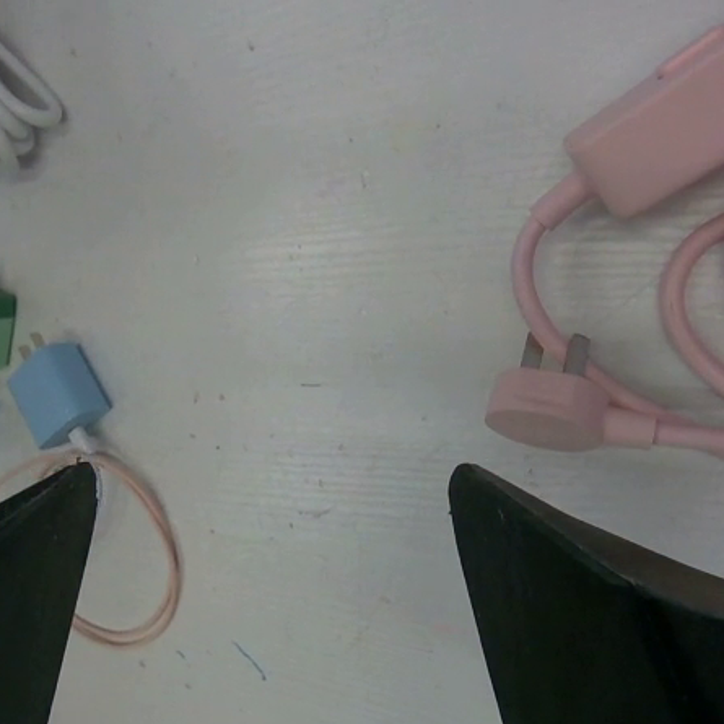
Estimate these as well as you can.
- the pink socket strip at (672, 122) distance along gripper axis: 0.081 m
